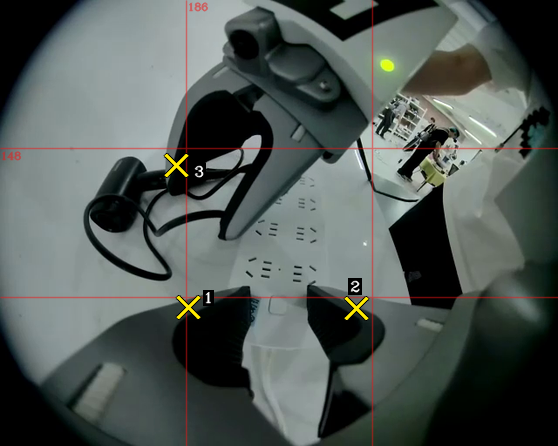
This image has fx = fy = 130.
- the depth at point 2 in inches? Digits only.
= 2
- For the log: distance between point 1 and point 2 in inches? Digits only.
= 3
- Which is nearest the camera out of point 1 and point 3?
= point 1
